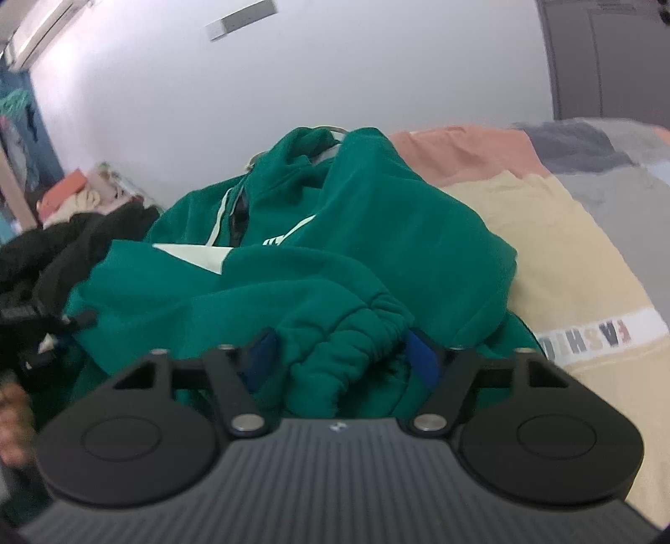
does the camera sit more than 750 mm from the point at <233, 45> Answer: yes
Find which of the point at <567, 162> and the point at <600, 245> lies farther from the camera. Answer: the point at <567, 162>
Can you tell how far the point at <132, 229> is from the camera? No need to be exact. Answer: 541 mm
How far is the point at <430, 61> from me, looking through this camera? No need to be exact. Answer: 1215 mm
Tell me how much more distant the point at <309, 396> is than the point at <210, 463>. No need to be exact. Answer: 78 mm
